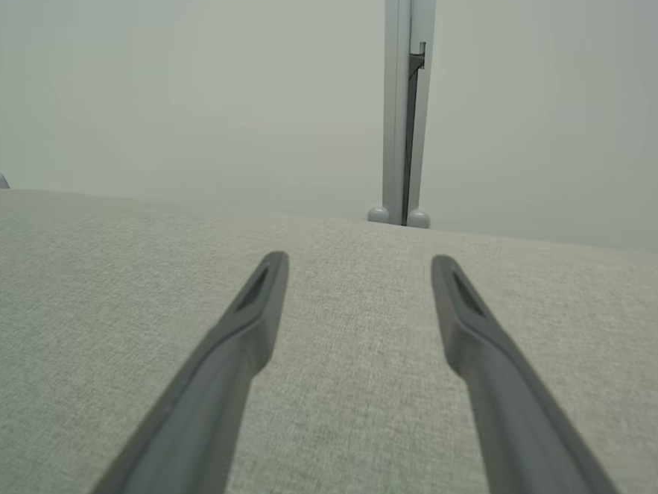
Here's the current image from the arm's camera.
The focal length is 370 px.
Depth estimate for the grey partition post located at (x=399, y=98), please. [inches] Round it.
21in
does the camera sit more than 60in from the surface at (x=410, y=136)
no
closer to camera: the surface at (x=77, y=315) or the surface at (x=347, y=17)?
the surface at (x=77, y=315)
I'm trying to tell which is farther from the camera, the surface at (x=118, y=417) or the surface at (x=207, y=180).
the surface at (x=207, y=180)
